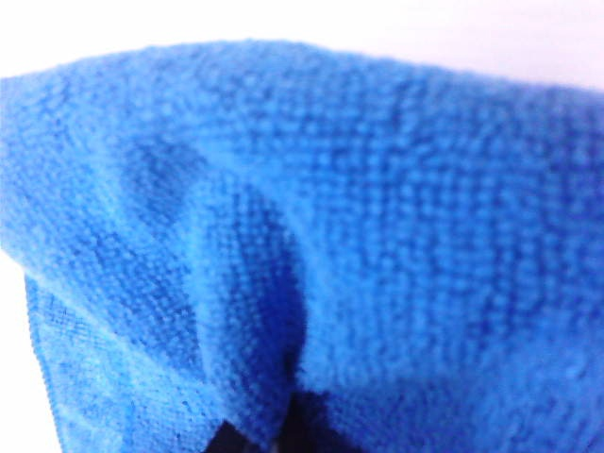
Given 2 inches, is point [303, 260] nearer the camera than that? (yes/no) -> No
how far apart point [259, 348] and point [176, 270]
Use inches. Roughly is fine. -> 1 inch
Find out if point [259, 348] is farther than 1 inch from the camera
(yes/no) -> Yes
